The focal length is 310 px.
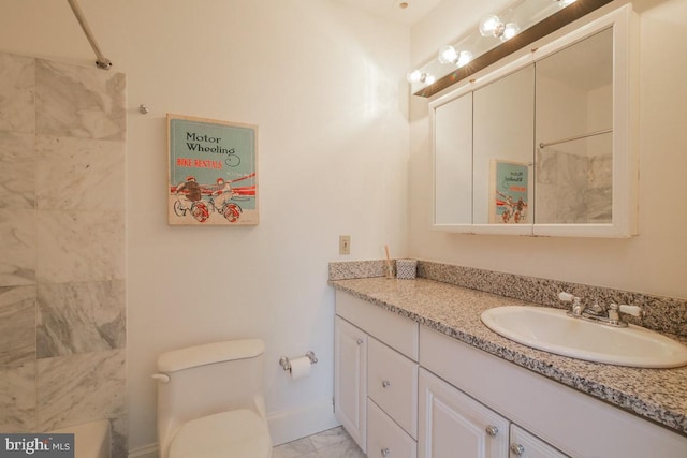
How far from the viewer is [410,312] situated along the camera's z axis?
45.0 inches

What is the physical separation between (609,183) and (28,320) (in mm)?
2226

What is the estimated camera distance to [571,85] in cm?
115

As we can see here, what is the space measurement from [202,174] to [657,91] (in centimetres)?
174

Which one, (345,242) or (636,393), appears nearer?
(636,393)

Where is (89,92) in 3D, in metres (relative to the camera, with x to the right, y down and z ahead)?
(-1.07, -0.58, 1.29)

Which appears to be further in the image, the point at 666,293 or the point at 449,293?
the point at 449,293

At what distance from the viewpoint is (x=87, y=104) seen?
129cm

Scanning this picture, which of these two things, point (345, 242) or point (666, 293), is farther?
point (345, 242)

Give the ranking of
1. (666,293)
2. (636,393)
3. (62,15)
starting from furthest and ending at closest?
(62,15)
(666,293)
(636,393)

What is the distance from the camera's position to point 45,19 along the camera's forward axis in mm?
1248

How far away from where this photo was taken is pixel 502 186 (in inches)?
56.1

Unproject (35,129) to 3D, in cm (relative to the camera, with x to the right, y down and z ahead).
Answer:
(-123, -40, 123)

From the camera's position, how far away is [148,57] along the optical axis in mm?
1390

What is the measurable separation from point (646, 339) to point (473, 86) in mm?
1221

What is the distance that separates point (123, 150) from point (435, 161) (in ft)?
5.08

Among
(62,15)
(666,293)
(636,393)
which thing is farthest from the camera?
(62,15)

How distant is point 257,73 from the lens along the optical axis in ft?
5.23

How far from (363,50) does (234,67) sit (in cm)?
79

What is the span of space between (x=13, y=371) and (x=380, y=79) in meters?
2.27

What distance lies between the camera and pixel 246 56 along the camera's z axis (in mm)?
1570

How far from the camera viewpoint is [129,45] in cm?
136

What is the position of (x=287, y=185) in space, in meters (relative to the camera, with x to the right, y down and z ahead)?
(-0.30, -0.24, 1.66)
